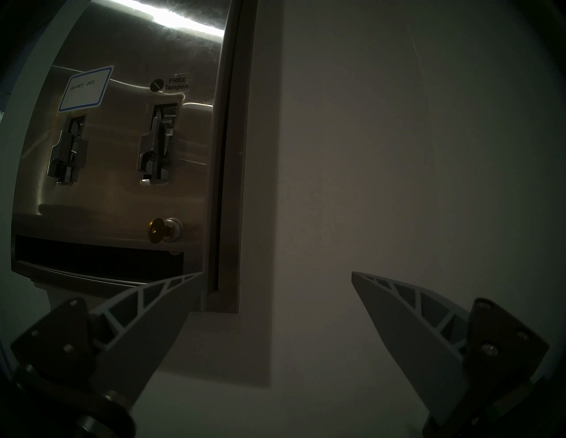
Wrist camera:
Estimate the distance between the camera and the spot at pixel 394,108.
27.0 cm
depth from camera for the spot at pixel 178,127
20.8 cm
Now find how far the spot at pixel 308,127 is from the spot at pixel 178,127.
15.2 cm
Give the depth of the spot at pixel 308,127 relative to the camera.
26.4 cm
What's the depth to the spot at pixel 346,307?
24.6 cm
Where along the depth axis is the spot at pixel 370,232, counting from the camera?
25.4 cm
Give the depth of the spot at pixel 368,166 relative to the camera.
26.1 cm
